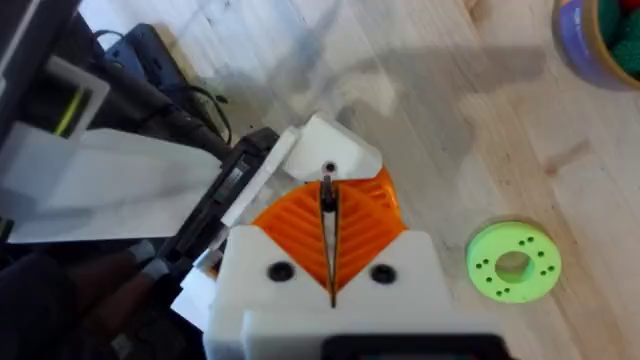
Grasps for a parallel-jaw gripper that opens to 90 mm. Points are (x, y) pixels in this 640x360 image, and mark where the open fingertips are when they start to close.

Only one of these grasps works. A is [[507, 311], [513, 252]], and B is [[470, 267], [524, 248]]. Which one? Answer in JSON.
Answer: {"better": "A", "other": "too_narrow"}

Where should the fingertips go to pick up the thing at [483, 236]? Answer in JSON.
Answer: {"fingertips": [[460, 277], [506, 259]]}

